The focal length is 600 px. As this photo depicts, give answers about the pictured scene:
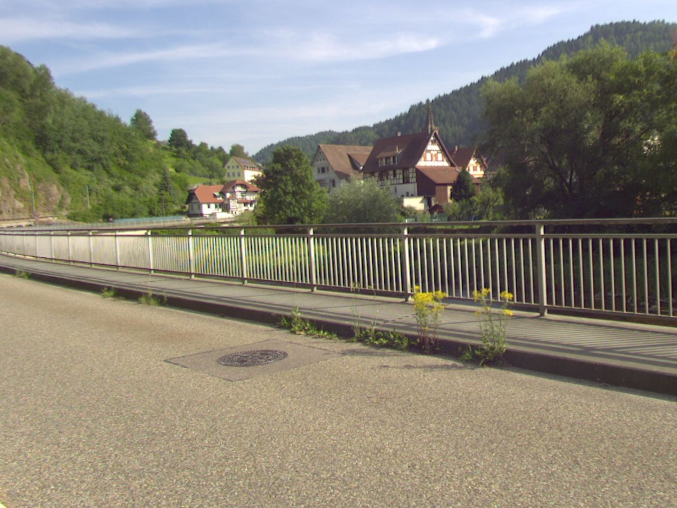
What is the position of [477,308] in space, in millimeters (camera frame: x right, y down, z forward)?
(1920, 728, 8047)

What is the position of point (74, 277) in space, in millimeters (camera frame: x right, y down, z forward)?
(-7105, 585, 17541)

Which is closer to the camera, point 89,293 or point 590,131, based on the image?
point 89,293

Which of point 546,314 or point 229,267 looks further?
point 229,267

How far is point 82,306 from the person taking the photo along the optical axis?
41.1ft

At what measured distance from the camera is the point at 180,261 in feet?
48.7

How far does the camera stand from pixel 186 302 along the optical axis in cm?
1135

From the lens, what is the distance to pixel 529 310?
24.7ft

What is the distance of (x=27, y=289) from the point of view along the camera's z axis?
1655cm

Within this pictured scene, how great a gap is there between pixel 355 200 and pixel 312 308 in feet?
147

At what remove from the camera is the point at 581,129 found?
1557 inches

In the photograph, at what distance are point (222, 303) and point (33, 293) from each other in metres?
7.24

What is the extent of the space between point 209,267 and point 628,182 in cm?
3801

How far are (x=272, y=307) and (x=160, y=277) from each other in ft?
23.1

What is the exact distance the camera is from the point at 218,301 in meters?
10.7

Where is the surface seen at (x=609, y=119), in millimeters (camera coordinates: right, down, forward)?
(21696, -10473, 44761)

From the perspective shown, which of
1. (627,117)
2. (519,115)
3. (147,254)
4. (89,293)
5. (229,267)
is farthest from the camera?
(519,115)

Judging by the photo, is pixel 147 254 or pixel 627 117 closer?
pixel 147 254

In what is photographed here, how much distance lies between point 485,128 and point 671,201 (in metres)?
16.4

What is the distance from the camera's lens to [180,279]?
14885mm

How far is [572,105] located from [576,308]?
133 ft

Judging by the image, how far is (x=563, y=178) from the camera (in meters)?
49.0

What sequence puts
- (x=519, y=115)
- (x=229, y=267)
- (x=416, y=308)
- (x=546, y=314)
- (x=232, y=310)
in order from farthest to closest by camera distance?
(x=519, y=115)
(x=229, y=267)
(x=232, y=310)
(x=416, y=308)
(x=546, y=314)
